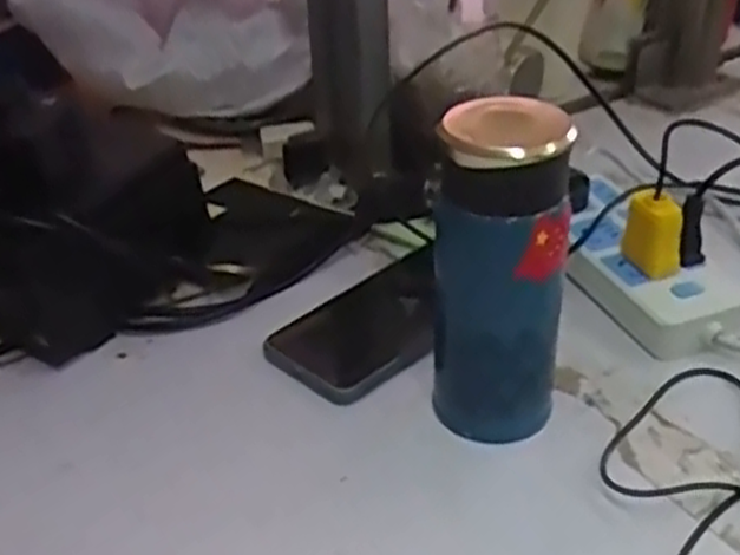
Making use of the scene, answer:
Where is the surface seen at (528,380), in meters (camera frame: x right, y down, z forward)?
(0.080, 0.052, 0.456)

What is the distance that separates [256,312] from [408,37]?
0.746 ft

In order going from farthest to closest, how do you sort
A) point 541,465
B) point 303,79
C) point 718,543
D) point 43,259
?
point 303,79 > point 43,259 > point 541,465 > point 718,543

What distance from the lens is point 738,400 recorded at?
49.0 cm

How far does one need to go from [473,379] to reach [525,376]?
2.9cm

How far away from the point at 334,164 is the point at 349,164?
1.2 centimetres

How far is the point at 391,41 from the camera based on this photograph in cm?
63.4

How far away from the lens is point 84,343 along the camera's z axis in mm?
541

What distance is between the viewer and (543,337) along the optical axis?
1.477ft

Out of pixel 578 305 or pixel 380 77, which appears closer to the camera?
pixel 578 305

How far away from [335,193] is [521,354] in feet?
0.935

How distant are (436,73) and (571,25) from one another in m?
0.240

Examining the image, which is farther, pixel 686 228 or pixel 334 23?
pixel 334 23

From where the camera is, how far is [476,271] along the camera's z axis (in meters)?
0.419

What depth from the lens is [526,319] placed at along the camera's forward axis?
43.3 cm

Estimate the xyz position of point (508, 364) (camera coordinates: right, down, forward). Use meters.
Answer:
(0.067, 0.042, 0.437)

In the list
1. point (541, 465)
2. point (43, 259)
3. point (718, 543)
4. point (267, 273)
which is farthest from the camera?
point (267, 273)

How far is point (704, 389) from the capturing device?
50.1cm

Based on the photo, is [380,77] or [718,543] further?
[380,77]

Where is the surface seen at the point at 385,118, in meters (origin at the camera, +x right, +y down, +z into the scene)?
(0.011, -0.114, 0.648)

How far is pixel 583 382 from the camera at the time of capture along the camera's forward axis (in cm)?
50.7

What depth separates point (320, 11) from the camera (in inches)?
26.15

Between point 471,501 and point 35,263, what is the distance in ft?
0.956
